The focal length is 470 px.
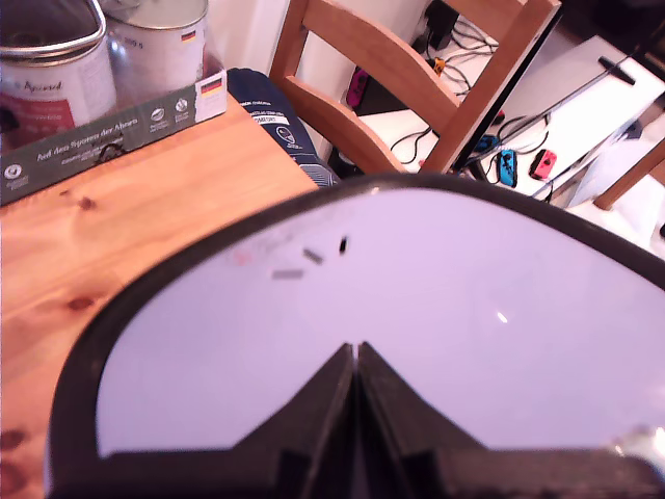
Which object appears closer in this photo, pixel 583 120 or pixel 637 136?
pixel 583 120

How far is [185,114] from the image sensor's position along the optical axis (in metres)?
0.492

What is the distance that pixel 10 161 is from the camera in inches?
15.16

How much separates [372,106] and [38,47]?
887mm

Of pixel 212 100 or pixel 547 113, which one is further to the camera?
pixel 547 113

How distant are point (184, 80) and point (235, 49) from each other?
1.188 feet

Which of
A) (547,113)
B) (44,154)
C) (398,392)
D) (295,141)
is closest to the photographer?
(398,392)

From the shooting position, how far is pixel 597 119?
4.552ft

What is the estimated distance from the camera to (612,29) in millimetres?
2355

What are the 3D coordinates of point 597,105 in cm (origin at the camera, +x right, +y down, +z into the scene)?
(78.8, -43.3, 142.6)

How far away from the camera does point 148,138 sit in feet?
1.563

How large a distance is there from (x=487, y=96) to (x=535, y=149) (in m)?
0.727

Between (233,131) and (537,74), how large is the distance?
1.228 metres

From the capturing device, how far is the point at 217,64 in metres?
0.486

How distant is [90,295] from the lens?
0.387 m

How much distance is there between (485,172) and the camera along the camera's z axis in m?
1.127

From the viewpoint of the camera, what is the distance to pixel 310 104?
0.774m

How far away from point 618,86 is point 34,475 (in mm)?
1776

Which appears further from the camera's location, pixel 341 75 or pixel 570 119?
pixel 570 119

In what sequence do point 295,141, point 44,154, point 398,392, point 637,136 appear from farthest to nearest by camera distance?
point 637,136 → point 295,141 → point 44,154 → point 398,392

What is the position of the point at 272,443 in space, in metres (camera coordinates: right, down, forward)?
(-0.011, 0.033, 0.081)

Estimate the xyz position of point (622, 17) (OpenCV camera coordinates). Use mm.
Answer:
(1405, -1139, 2308)

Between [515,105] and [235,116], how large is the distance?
1.007 metres
